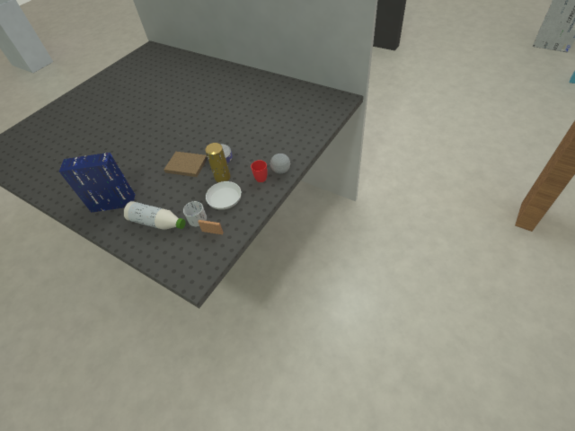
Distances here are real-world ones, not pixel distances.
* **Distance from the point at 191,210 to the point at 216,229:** 12.3 centimetres
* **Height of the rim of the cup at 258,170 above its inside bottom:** 5.2 centimetres
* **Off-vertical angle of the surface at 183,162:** 90 deg
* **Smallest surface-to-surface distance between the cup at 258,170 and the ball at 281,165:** 1.6 centimetres
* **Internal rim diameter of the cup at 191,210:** 5.6 centimetres
